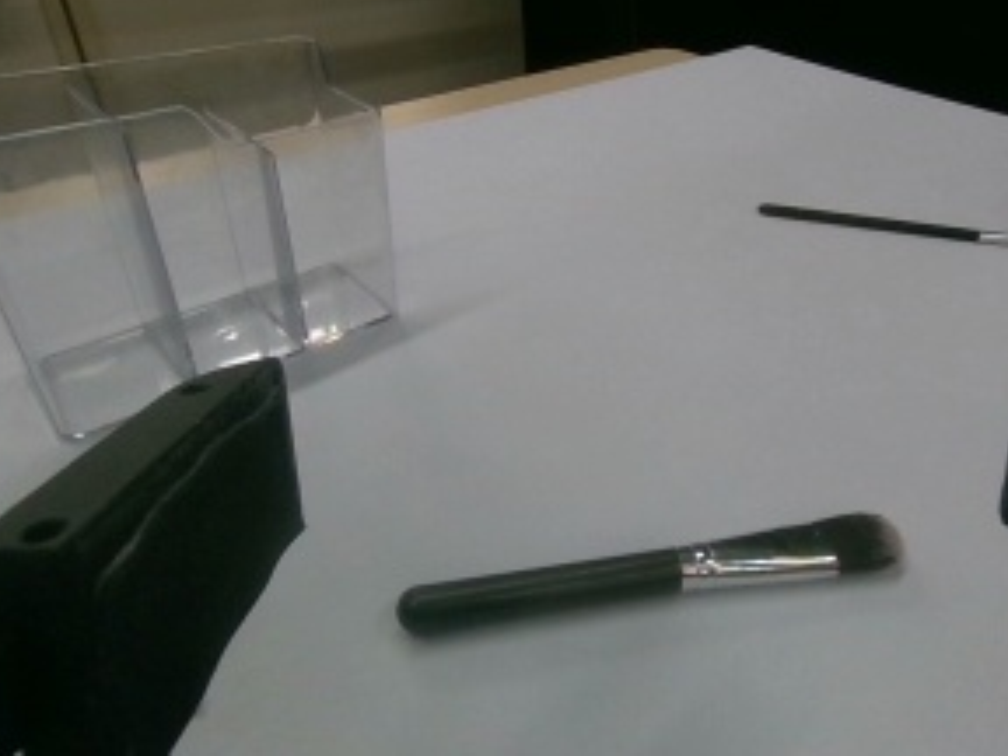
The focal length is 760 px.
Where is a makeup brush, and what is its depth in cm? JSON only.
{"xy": [845, 544], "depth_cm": 21.6}
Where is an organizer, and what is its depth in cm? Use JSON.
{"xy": [169, 180], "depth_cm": 22.8}
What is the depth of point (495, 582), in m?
0.199
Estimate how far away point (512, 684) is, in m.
0.186
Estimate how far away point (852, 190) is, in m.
0.443
